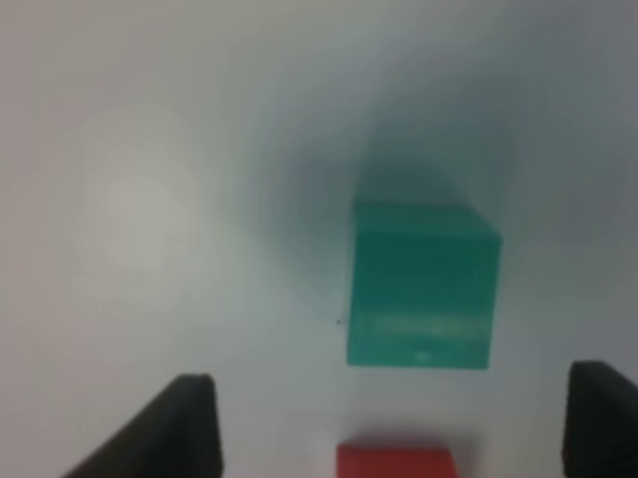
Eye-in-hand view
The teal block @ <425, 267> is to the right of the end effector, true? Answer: Yes.
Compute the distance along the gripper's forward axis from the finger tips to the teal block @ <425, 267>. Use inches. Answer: Roughly 2.9 in.
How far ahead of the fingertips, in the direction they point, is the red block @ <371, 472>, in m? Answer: The red block @ <371, 472> is 0.081 m ahead.
